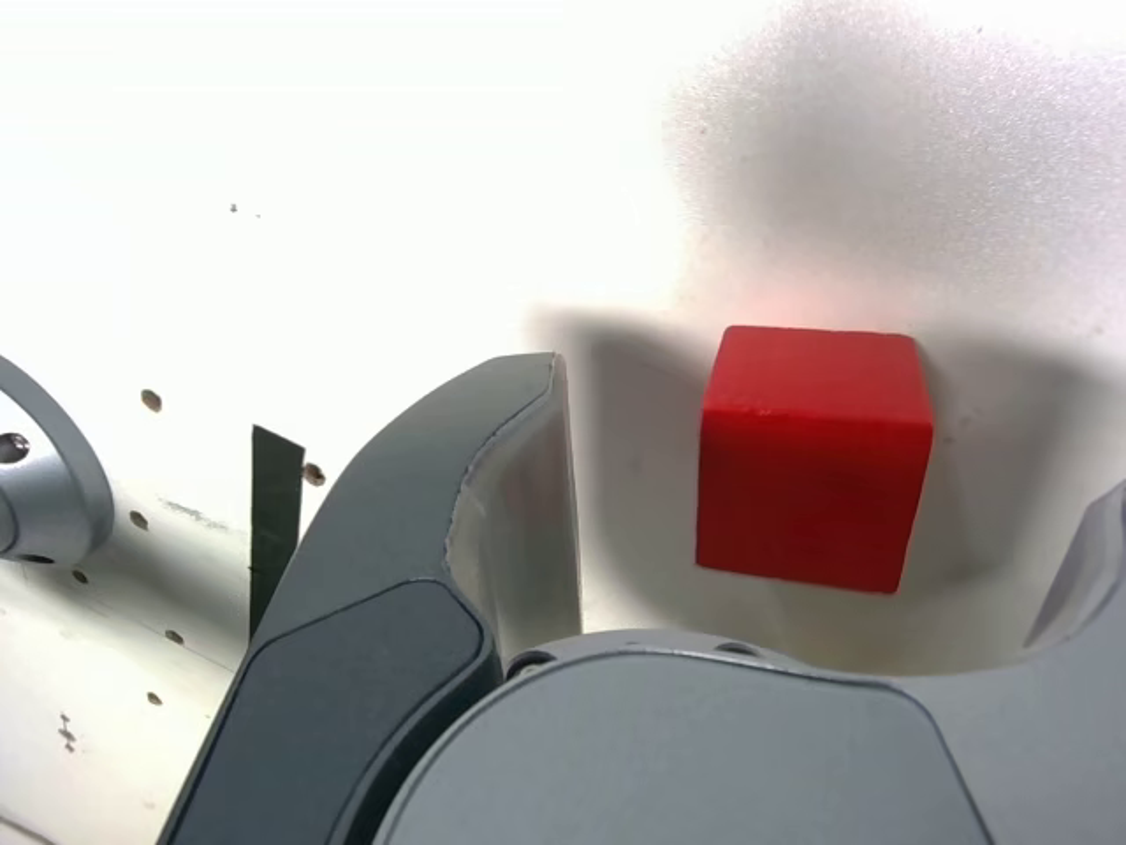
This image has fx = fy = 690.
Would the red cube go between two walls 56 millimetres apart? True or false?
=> true
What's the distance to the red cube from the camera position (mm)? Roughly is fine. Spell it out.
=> one hundred twenty-three millimetres
